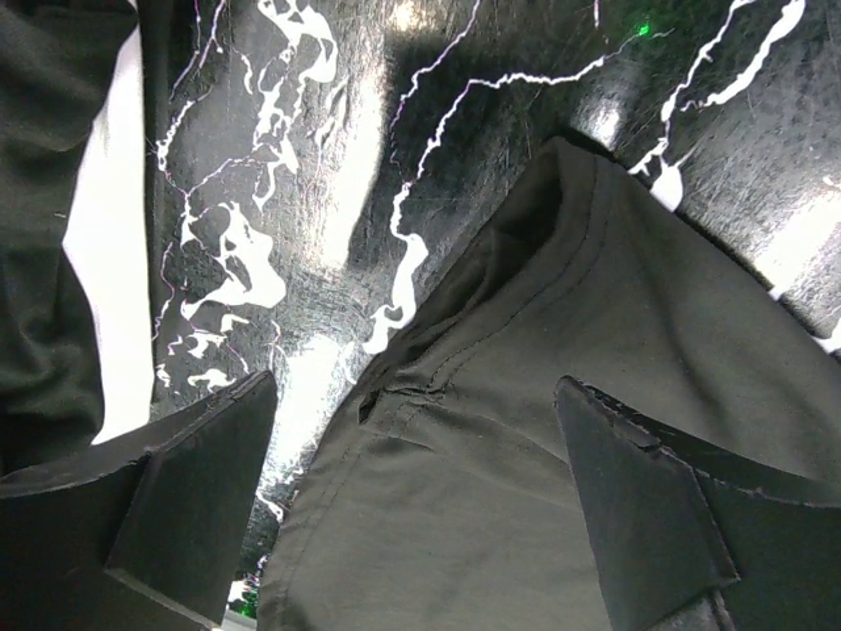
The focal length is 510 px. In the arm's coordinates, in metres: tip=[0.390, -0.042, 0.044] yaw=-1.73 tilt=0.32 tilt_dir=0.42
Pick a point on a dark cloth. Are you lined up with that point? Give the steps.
Dark cloth: at (436, 518)
Where the gripper would land: (433, 327)
Offset right in the picture ≈ 0.004 m
Offset up in the picture ≈ -0.113 m
Picture right, in the arm's axes = (cos(yaw), sin(yaw)) = (cos(-1.73), sin(-1.73)) = (-0.159, -0.987)
Picture up, in the arm's axes = (-sin(yaw), cos(yaw)) = (0.987, -0.159)
Move = offset right × picture right + offset up × picture up = 0.004 × (-0.159, -0.987) + (-0.113) × (0.987, -0.159) = (-0.112, 0.014) m
Target = tip + move = (0.390, -0.042) + (-0.112, 0.014) = (0.278, -0.028) m
Distance to move = √((-0.112)² + 0.014²) = 0.113 m
Lined up (within 0.02 m)? 0.113 ≥ 0.02, so no
